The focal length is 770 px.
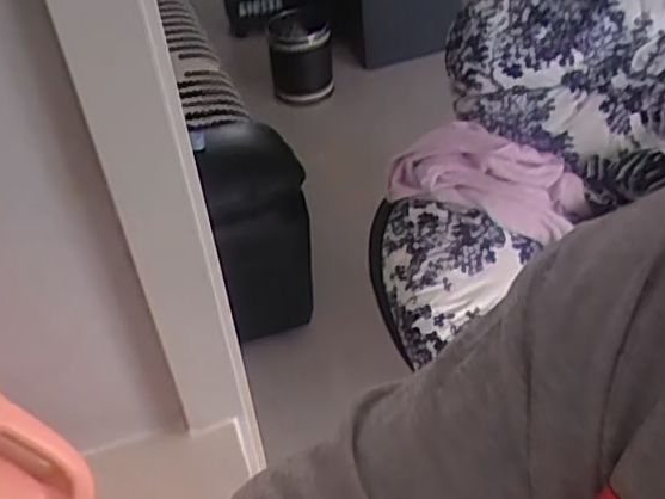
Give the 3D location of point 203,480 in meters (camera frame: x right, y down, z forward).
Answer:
(-0.112, 0.200, 0.663)

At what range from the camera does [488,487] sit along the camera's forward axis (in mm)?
288

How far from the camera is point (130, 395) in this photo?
0.606m

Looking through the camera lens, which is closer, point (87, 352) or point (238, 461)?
point (87, 352)

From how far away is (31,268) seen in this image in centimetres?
52.9

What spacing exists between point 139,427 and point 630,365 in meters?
0.466

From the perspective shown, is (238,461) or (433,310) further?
(433,310)

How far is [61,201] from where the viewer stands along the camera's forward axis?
1.661 feet

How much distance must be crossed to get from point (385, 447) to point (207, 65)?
2.129 meters

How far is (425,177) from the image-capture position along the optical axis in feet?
4.664

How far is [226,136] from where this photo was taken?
5.970 ft

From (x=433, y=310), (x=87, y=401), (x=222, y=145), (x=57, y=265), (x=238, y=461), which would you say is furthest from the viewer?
(x=222, y=145)

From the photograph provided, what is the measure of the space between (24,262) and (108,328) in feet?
0.253

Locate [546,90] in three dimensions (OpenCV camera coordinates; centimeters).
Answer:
(43.1, -32.2, 157.6)

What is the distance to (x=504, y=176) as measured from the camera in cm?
141.9

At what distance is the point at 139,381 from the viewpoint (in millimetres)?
601

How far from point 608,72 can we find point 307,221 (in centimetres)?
71.2

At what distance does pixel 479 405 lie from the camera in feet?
0.959

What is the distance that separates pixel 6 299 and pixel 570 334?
409mm

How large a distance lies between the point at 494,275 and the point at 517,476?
1.048 metres

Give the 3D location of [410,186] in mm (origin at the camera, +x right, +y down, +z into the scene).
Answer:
(146, -118, 1462)

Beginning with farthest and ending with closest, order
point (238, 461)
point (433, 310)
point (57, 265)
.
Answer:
point (433, 310)
point (238, 461)
point (57, 265)

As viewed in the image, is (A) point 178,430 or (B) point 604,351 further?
(A) point 178,430
